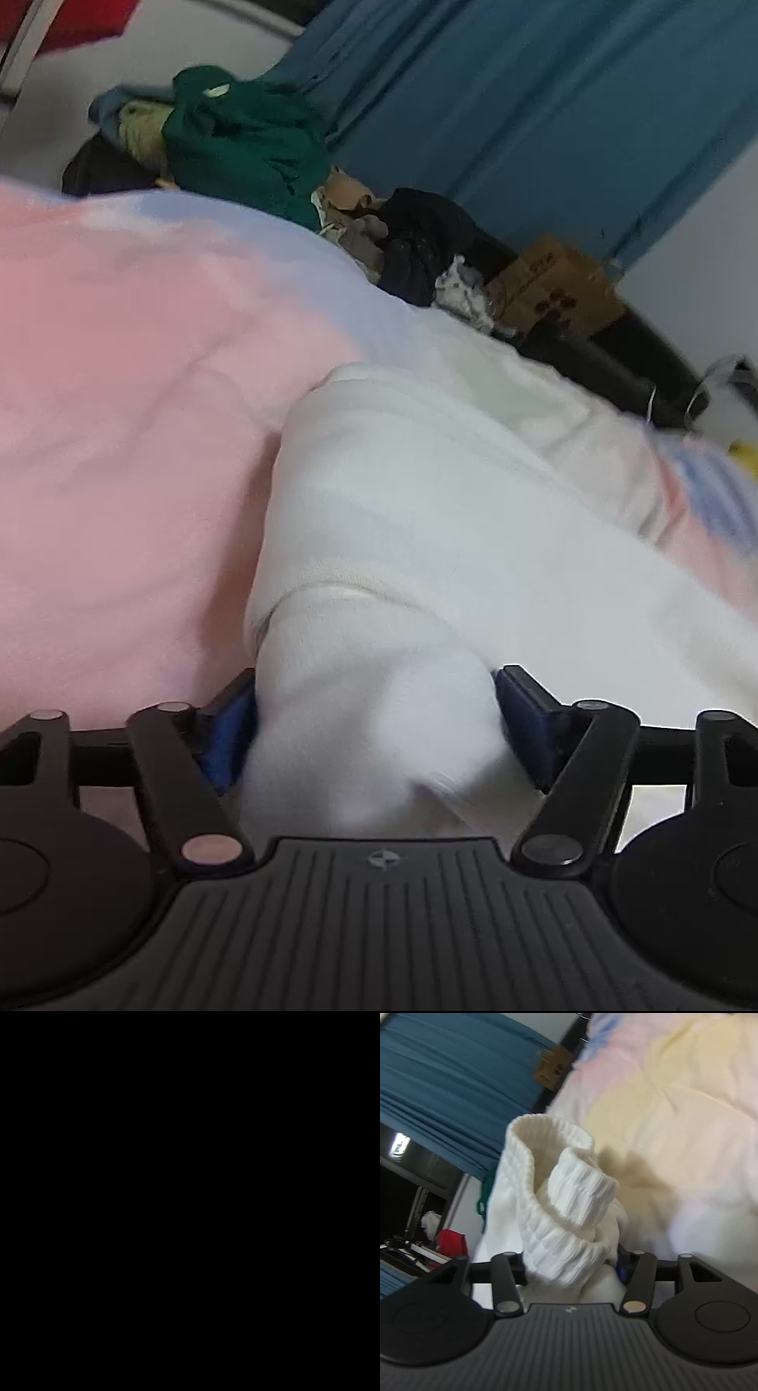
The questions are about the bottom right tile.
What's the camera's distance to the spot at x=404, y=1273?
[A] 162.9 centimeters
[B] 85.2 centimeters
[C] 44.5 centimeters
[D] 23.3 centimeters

[A] 162.9 centimeters

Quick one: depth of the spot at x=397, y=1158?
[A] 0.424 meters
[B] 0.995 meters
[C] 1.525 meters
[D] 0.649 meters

[C] 1.525 meters

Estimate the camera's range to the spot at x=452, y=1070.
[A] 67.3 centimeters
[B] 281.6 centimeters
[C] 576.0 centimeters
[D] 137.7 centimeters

[D] 137.7 centimeters

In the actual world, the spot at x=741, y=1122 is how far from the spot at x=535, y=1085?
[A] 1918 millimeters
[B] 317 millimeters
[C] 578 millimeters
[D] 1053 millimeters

[A] 1918 millimeters

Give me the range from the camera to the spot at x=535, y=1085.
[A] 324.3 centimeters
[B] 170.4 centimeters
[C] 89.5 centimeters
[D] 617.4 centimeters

[B] 170.4 centimeters

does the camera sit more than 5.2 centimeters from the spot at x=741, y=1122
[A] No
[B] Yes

[B] Yes

